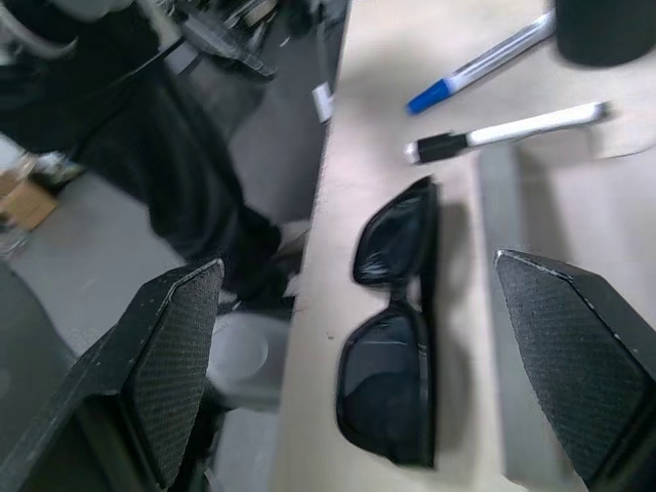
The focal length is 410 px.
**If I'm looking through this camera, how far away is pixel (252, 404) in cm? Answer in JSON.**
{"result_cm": 39.4}

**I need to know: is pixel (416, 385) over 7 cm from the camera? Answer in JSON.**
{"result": true}

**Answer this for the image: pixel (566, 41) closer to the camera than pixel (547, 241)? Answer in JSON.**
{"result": false}

